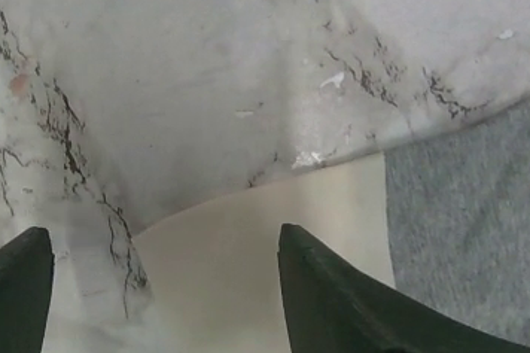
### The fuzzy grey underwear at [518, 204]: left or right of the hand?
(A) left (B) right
(B) right

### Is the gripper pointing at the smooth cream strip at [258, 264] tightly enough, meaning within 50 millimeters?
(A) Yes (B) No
(A) Yes

